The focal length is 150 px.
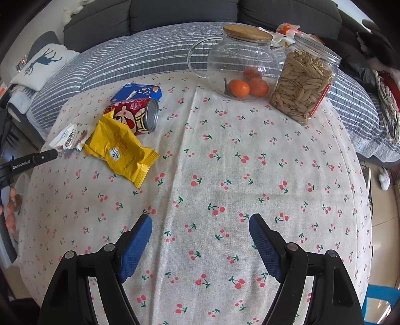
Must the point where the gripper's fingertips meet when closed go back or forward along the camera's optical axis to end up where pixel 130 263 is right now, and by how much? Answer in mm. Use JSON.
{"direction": "back", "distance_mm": 61}

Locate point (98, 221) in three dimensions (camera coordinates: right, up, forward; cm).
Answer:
(-13.7, -6.1, 16.7)

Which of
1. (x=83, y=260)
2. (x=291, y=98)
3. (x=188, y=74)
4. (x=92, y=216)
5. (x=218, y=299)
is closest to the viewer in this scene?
(x=83, y=260)

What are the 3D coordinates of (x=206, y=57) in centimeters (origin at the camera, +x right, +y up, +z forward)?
(1.2, 27.3, 27.9)

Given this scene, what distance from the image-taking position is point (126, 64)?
0.984ft

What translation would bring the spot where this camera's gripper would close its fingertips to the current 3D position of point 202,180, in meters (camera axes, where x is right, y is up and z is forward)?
(0.001, 0.032, 0.053)

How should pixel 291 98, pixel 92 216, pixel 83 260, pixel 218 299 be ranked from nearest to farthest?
pixel 83 260 < pixel 218 299 < pixel 92 216 < pixel 291 98

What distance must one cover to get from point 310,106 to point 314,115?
76mm

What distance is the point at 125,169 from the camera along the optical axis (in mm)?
185

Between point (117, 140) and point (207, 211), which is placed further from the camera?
point (117, 140)

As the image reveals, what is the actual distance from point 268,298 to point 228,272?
0.201 feet

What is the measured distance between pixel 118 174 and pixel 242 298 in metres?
0.217

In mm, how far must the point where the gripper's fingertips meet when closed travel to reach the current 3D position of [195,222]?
35

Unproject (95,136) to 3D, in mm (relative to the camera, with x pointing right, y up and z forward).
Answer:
(-160, 61, 189)

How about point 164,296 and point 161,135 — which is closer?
point 164,296

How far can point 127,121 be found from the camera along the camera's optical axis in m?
0.191

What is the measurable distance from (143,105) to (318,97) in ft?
0.860

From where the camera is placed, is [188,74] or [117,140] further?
[188,74]

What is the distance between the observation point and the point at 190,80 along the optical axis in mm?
270

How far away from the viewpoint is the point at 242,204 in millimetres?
167

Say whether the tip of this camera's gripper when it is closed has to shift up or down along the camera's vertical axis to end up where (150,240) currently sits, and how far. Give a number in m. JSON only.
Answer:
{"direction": "down", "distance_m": 0.035}

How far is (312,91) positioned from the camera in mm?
163

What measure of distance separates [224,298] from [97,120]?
14.26 inches

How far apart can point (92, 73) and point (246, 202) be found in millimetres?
552

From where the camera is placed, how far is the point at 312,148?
0.201 meters

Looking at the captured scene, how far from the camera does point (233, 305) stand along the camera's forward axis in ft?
0.389

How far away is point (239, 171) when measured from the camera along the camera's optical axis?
7.34 inches
